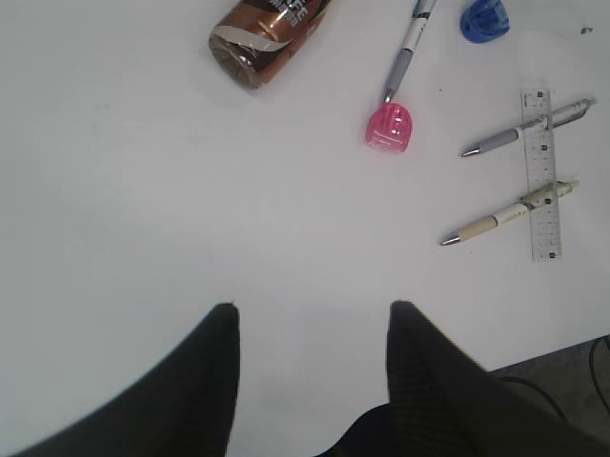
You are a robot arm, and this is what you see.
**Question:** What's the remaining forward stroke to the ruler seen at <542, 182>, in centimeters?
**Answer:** 32.6 cm from the fingertips.

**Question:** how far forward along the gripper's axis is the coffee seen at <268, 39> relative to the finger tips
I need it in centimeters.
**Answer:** Estimated 27.4 cm.

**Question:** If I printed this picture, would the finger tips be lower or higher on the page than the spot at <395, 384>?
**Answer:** In the picture, the finger tips appear higher than the spot at <395, 384>.

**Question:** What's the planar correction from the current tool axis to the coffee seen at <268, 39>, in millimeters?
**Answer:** The gripper should go 32 mm to the left and 68 mm up.

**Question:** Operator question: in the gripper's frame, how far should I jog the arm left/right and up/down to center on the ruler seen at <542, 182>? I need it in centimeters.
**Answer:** The in-plane displacement from the gripper axis to the ruler seen at <542, 182> amounts to 21.9 cm to the right and 6.0 cm down.

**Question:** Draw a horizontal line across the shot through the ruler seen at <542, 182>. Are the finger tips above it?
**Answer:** No.

